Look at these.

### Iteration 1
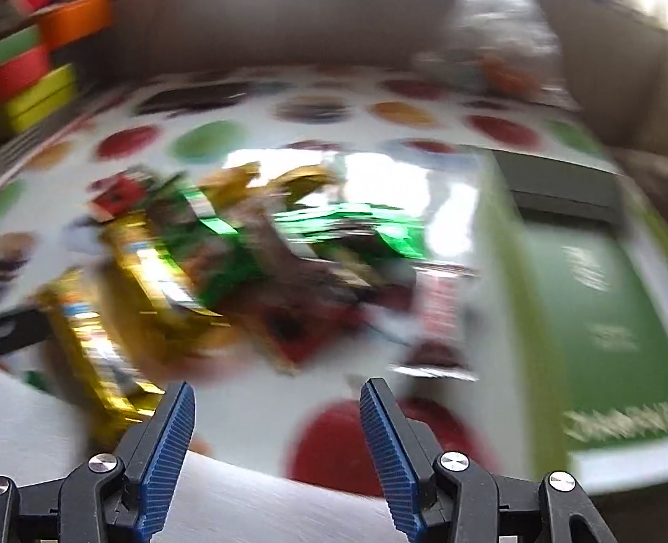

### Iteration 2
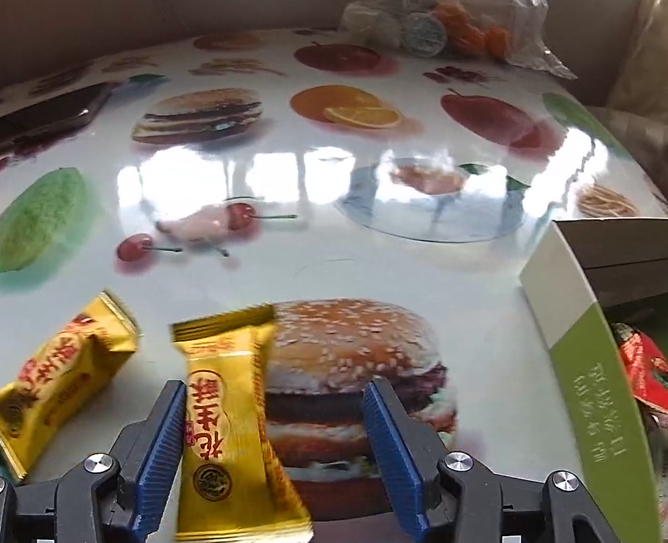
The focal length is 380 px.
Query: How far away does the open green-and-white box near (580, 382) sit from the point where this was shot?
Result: around 116 millimeters
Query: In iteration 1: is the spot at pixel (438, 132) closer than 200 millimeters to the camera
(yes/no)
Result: no
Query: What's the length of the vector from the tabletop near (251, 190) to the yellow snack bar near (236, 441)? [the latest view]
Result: around 132 millimeters
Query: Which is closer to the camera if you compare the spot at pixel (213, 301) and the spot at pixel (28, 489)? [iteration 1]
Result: the spot at pixel (28, 489)
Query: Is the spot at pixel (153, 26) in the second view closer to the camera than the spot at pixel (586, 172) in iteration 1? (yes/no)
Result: no
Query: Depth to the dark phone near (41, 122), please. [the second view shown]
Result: around 241 millimeters
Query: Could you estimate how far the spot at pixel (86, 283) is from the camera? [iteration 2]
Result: around 148 millimeters
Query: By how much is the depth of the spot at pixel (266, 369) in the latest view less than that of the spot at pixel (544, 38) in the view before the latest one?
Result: 248 millimeters
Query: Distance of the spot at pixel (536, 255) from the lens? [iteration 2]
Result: around 145 millimeters
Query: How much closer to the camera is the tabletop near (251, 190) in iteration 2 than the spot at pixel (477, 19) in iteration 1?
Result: 222 millimeters
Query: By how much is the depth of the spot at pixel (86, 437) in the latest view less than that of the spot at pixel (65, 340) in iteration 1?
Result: 51 millimeters
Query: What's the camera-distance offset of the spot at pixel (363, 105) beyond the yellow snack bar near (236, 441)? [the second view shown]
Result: around 161 millimeters
